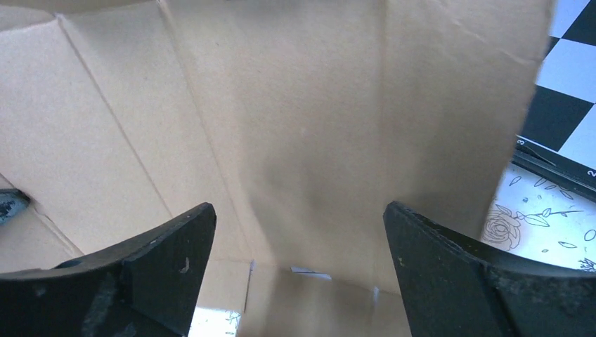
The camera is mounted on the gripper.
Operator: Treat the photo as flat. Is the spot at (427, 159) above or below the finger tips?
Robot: Above.
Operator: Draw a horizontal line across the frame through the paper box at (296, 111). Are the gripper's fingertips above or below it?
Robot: Below.
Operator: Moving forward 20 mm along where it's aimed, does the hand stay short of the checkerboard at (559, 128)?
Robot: Yes.
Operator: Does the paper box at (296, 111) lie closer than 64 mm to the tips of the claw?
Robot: Yes.
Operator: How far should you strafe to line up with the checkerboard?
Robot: Right 149 mm.
